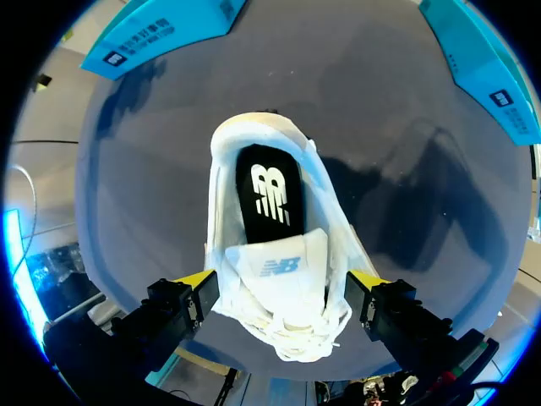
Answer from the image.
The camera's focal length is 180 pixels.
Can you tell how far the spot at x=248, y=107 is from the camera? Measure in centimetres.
Around 19.1 centimetres

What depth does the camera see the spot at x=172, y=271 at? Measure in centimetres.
Around 23.8 centimetres

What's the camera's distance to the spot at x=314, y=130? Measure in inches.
Around 7.4 inches

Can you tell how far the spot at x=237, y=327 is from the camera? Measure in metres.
Around 0.239 metres

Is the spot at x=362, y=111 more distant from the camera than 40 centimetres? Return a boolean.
False

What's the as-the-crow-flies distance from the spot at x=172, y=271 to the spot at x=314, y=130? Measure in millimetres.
Around 293 millimetres

